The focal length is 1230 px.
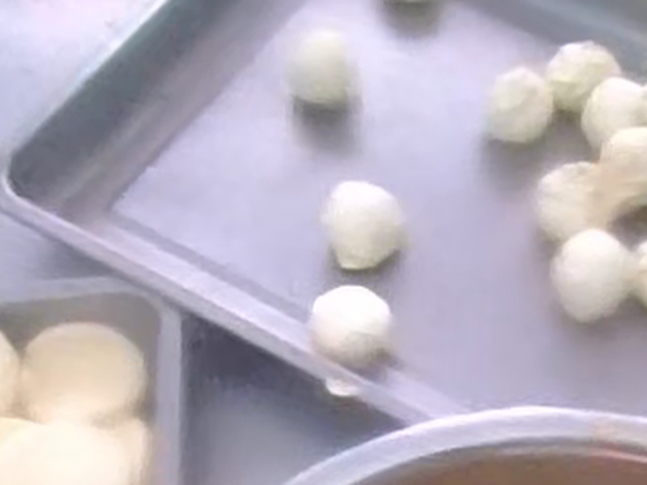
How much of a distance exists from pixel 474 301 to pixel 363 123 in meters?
0.16

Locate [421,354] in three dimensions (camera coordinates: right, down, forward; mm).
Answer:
(59, 68, 744)

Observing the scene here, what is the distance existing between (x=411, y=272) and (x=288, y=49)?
0.21 meters

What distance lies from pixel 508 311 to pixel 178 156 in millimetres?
255

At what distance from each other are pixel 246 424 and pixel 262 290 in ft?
0.31

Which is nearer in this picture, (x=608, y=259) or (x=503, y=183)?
(x=608, y=259)

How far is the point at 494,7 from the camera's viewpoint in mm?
865

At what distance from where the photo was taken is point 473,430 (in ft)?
1.74

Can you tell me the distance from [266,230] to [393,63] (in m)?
0.16

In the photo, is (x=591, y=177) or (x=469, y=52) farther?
(x=469, y=52)

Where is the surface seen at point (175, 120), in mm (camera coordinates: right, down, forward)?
(-102, -85, 870)

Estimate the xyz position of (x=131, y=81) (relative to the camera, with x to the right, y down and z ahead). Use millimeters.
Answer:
(-129, -109, 853)

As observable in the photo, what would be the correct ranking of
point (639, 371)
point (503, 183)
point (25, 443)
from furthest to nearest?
1. point (503, 183)
2. point (639, 371)
3. point (25, 443)

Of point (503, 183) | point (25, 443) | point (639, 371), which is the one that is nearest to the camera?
point (25, 443)

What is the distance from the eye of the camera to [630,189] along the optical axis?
741mm

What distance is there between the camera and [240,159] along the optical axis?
0.85 metres

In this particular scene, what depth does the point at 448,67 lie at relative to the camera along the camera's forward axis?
854 millimetres

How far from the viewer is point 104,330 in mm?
737

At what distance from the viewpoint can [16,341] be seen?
72.5 centimetres

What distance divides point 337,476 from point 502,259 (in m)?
0.28

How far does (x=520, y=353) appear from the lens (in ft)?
2.42

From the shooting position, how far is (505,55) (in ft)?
2.79
